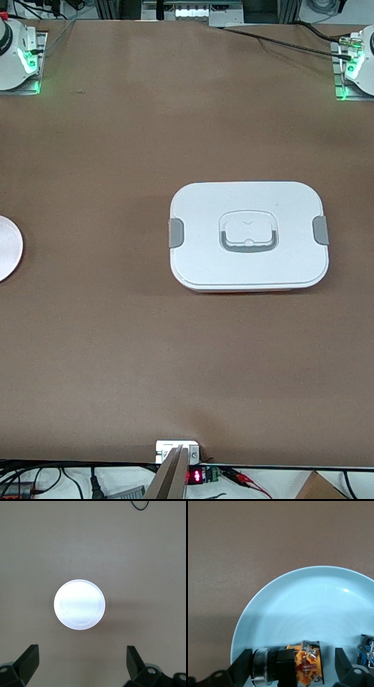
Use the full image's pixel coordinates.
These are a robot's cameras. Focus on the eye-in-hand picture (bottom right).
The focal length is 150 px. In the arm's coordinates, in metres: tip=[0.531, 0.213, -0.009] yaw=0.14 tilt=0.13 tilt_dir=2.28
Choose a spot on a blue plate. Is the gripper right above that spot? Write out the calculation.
Blue plate: pixel (326, 601)
Spot straight below the gripper: (294, 652)
Gap right in the image ≈ 0.035 m
Gap up in the image ≈ 0.055 m
Image right, in the arm's axes = (cos(yaw), sin(yaw)) = (cos(0.14), sin(0.14)) = (0.990, 0.140)
Image up, in the arm's axes = (-sin(yaw), cos(yaw)) = (-0.140, 0.990)
Move = gap right × image right + gap up × image up = 0.035 × (0.990, 0.140) + 0.055 × (-0.140, 0.990) = (0.027, 0.059) m
Target = tip + move = (0.531, 0.213) + (0.027, 0.059) = (0.558, 0.272) m
Distance to move = √(0.027² + 0.059²) = 0.065 m
Lined up (within 0.02 m)? 0.065 ≥ 0.02, so no
